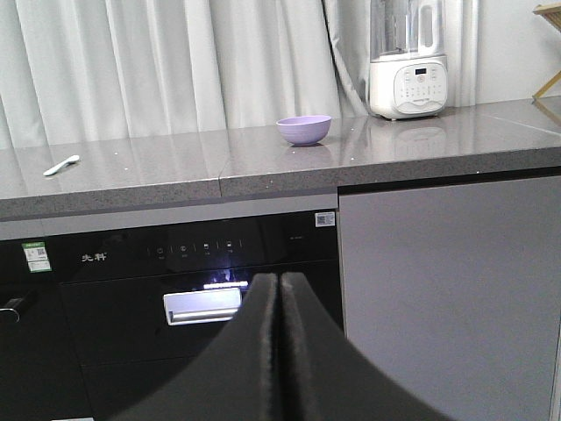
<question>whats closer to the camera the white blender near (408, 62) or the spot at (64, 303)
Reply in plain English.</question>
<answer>In this photo, of the white blender near (408, 62) and the spot at (64, 303), the one closer to the camera is the spot at (64, 303).</answer>
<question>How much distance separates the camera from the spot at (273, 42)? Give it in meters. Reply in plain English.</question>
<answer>From the lens, the spot at (273, 42) is about 1.40 m away.</answer>
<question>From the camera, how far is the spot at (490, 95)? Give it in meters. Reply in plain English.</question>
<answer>The camera's distance to the spot at (490, 95) comes out to 1.44 m.</answer>
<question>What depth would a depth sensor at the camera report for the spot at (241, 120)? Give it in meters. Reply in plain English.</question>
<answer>The estimated depth of the spot at (241, 120) from the camera is 1.47 m.</answer>
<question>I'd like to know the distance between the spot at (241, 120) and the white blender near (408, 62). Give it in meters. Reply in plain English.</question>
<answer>The estimated distance from the white blender near (408, 62) to the spot at (241, 120) is 0.56 m.</answer>
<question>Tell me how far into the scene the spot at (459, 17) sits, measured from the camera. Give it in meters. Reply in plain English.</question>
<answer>The camera is separated from the spot at (459, 17) by 1.34 m.</answer>
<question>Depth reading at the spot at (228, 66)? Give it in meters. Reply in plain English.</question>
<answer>The depth of the spot at (228, 66) is 1.43 m.</answer>
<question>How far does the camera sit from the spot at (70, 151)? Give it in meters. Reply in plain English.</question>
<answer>The distance from the camera to the spot at (70, 151) is 1.32 m.</answer>
